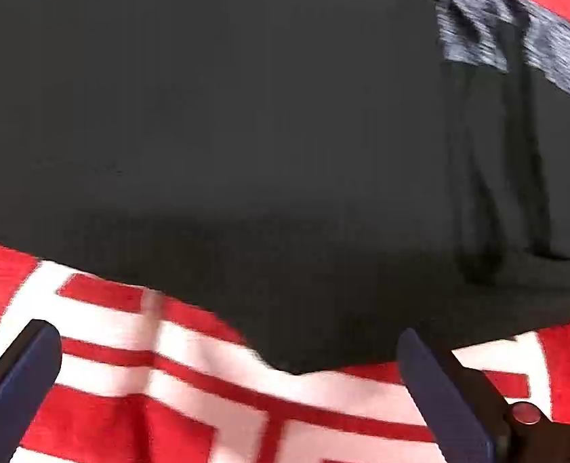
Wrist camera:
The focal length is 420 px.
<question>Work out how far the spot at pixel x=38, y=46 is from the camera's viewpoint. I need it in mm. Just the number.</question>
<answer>160</answer>
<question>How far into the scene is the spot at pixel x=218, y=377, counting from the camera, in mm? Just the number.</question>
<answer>177</answer>
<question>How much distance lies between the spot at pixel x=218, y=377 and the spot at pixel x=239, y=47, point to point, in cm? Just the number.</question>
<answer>15.1</answer>
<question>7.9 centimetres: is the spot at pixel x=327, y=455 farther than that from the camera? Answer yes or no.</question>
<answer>Yes</answer>
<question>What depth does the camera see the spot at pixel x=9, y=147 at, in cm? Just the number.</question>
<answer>15.4</answer>
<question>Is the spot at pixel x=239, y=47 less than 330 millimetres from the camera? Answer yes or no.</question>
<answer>Yes</answer>
